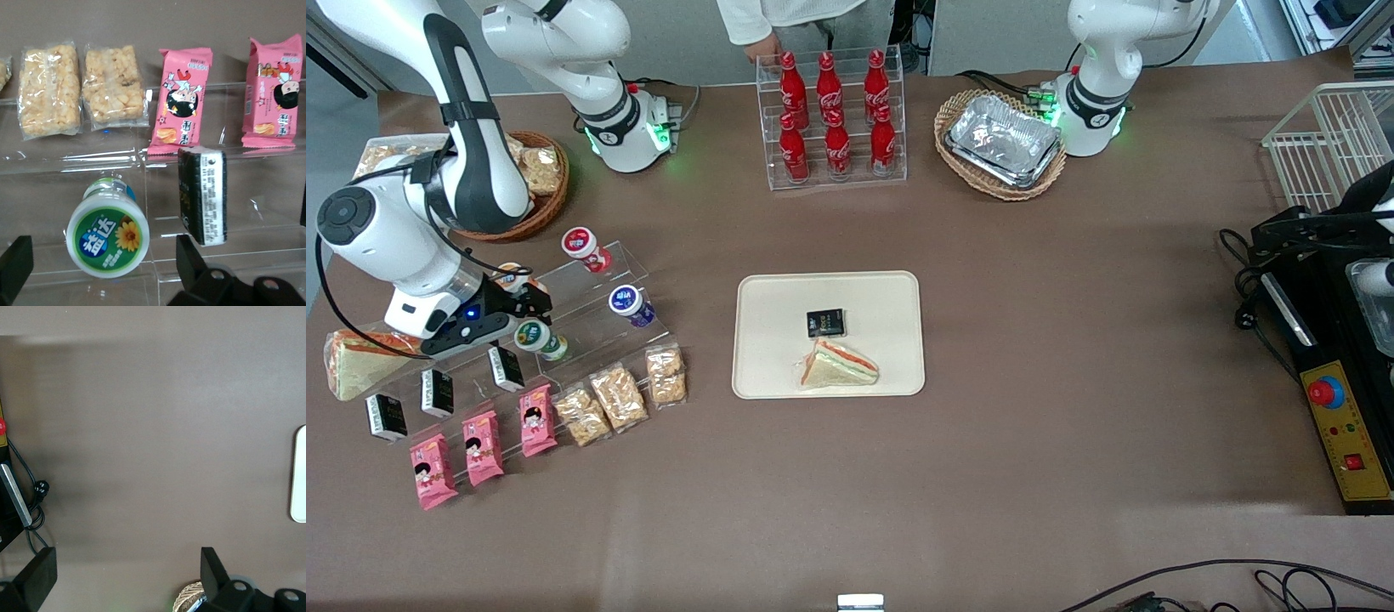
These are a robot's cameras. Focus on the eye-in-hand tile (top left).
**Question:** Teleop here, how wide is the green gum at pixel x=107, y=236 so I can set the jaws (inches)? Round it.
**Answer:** 2

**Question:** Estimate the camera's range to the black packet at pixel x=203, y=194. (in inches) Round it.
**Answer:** 7

